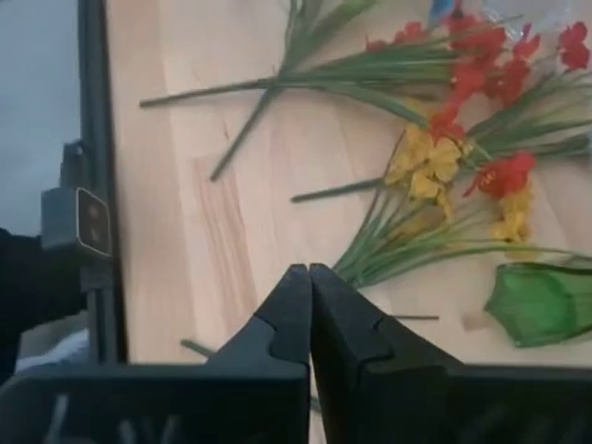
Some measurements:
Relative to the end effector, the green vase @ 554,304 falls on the right.
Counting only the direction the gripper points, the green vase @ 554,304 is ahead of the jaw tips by 13.3 cm.
